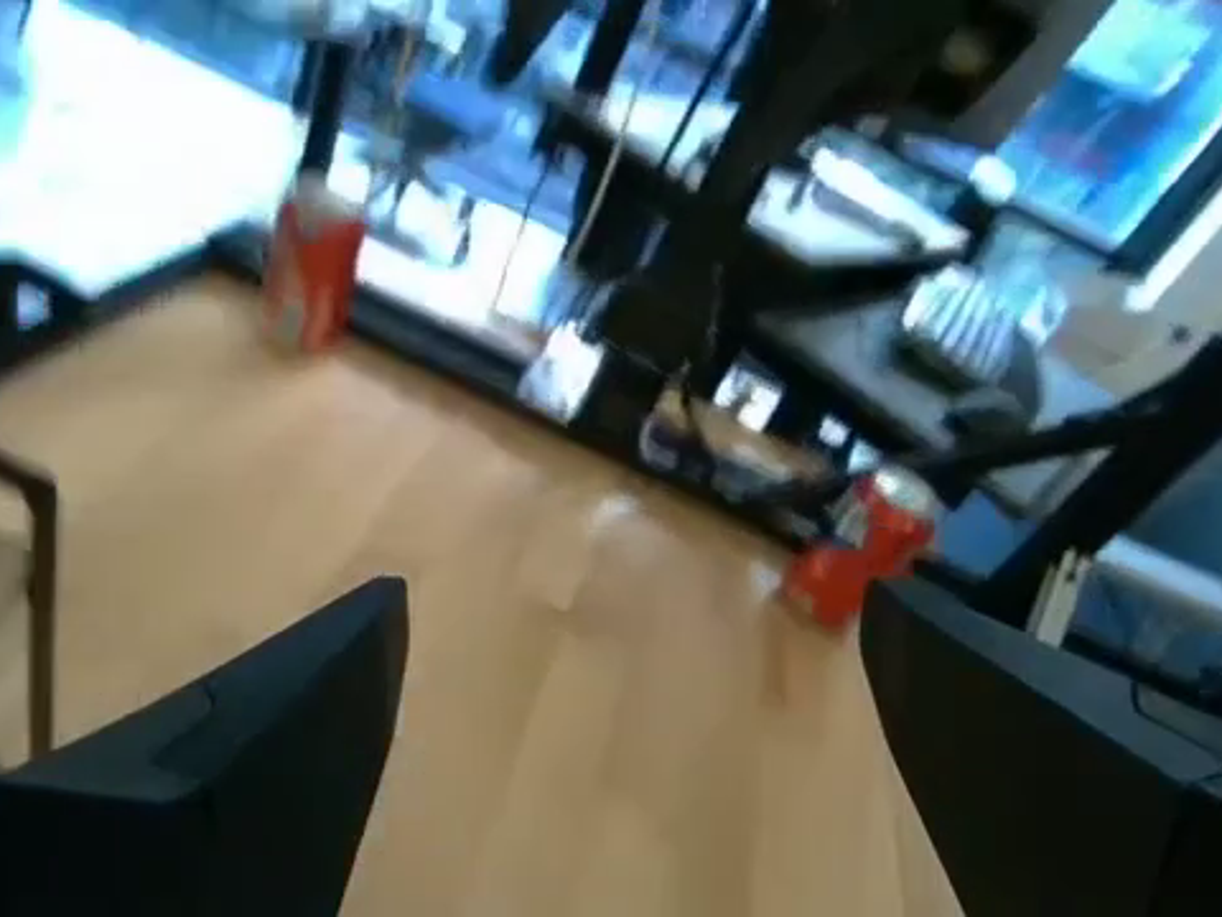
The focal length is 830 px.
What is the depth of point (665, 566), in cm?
61.9
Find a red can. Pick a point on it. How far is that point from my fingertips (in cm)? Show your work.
Where the fingertips would meet: at (631, 611), depth ≈ 11.0 cm
Red can: at (889, 505), depth ≈ 56.7 cm
Forward = object depth − fingertip depth = 56.7 − 11.0 = 45.7 cm
Right of the fingertips ≈ 22.1 cm
Down from the fingertips ≈ 0.7 cm
Distance = √(forward² + right² + down²) = √(45.7² + 22.1² + 0.7²) = 50.8 cm
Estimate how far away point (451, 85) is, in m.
3.026
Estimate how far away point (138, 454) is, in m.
0.506
